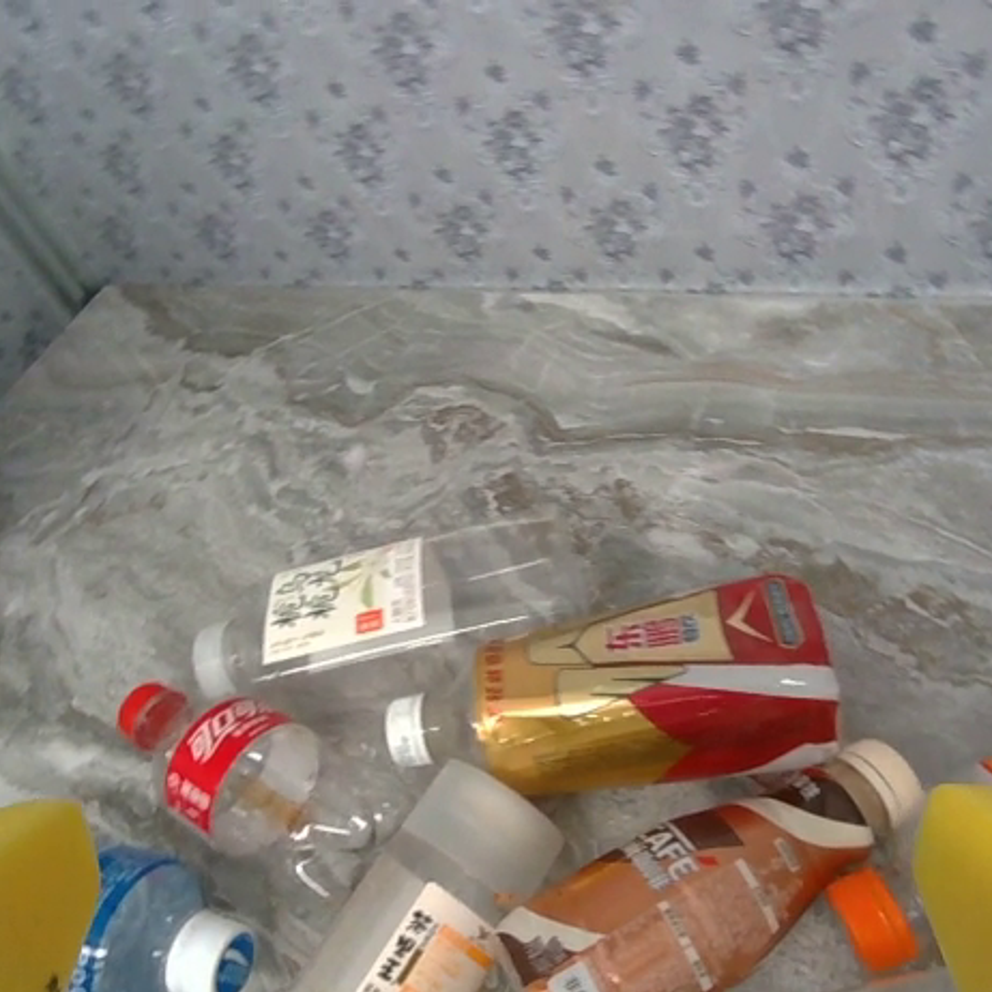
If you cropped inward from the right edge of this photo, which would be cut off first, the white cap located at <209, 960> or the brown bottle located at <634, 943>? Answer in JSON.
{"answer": "the brown bottle"}
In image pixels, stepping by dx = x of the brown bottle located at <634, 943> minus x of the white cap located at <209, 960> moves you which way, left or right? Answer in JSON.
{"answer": "right"}
